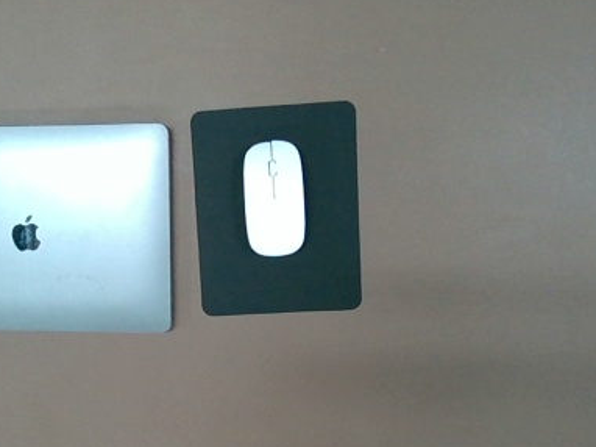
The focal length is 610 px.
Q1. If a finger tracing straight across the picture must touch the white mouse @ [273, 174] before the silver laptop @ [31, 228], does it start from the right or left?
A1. Right

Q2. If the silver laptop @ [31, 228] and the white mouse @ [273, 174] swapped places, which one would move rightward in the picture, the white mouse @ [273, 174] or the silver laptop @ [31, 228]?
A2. The silver laptop

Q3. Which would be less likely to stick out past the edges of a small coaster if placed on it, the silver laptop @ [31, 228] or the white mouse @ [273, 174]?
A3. The white mouse

